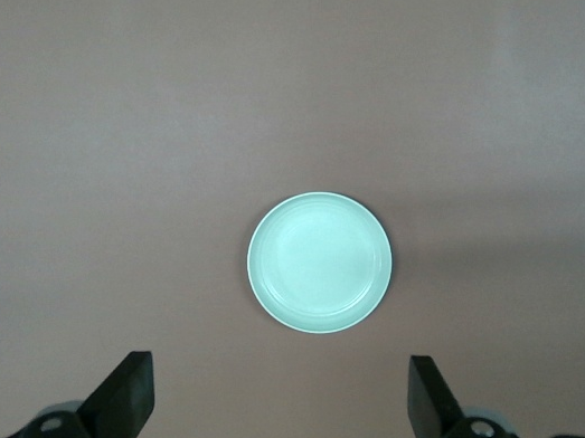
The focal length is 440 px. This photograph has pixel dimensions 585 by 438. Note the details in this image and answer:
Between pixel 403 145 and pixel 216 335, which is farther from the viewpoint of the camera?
pixel 216 335

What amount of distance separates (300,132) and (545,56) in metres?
0.354

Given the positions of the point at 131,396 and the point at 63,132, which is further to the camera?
the point at 63,132

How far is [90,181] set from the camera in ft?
2.034

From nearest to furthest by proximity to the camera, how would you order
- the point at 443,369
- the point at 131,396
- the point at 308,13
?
the point at 131,396 < the point at 308,13 < the point at 443,369

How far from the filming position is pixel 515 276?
0.615 metres

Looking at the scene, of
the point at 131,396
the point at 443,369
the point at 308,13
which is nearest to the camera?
the point at 131,396

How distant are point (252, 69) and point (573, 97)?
44.8cm

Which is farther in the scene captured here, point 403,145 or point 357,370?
point 357,370

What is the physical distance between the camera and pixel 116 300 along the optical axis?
63.8 centimetres

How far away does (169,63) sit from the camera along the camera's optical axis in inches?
23.52

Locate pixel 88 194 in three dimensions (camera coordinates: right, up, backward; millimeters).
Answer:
(-288, 34, -622)

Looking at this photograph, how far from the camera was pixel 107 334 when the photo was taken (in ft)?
2.115

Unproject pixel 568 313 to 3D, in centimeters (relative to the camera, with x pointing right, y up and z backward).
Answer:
(40.6, -13.9, -61.8)

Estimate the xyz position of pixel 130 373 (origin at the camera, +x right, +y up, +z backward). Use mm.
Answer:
(-50, -48, -135)

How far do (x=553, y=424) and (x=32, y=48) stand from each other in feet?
3.038

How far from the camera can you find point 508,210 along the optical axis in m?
0.604

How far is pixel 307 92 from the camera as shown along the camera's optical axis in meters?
0.595

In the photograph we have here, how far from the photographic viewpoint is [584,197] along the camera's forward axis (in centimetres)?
59.9

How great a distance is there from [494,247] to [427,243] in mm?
98

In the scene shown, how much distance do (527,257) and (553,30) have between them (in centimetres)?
31.7

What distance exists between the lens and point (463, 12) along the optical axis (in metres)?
0.575

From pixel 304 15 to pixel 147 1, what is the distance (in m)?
0.215
